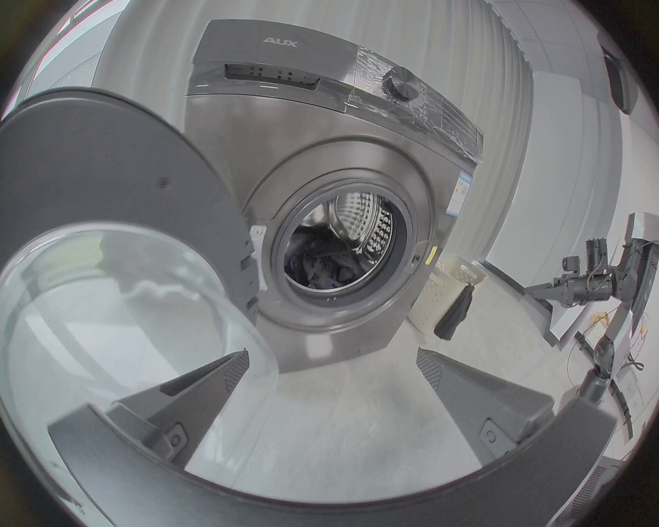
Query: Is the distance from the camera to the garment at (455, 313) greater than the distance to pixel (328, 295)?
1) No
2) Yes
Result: 2)
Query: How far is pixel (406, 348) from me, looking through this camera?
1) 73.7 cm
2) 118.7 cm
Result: 1)
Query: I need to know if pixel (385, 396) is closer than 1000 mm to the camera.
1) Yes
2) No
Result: 1)
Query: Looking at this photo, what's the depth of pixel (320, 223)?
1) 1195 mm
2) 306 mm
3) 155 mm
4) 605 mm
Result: 4)
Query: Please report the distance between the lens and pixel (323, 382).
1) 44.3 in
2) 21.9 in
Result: 2)
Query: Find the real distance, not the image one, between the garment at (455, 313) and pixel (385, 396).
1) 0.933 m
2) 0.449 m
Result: 2)
